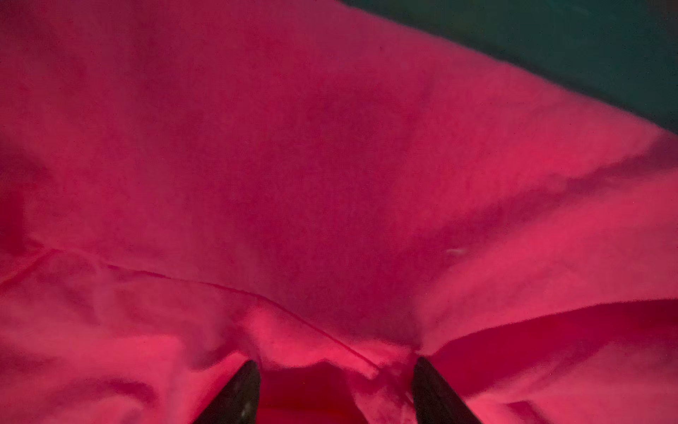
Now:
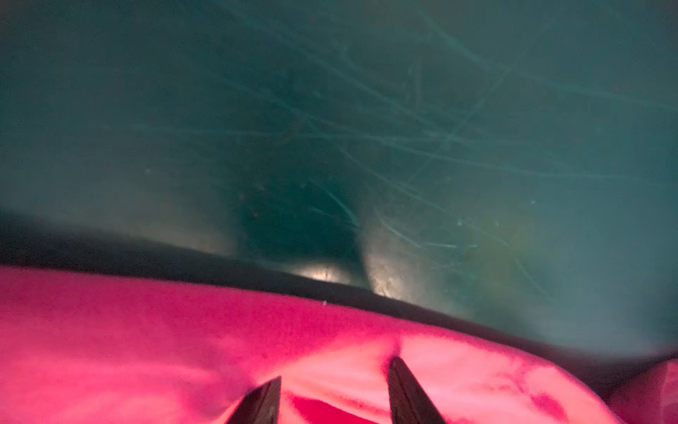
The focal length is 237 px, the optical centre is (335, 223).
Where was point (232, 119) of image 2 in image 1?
out of view
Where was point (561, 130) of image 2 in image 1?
out of view
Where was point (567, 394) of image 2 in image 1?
out of view
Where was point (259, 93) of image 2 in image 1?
out of view
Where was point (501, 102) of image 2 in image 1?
out of view
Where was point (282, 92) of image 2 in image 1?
out of view
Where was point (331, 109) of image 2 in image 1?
out of view
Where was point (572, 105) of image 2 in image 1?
out of view
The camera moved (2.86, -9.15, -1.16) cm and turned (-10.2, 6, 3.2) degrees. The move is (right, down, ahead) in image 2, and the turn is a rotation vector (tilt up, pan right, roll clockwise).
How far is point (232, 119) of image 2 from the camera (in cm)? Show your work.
Match in image 1: out of view, so can't triangulate
Depth by eye ≈ 5.4 cm
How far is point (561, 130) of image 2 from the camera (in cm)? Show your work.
Match in image 1: out of view, so can't triangulate
Depth by eye ≈ 6.9 cm
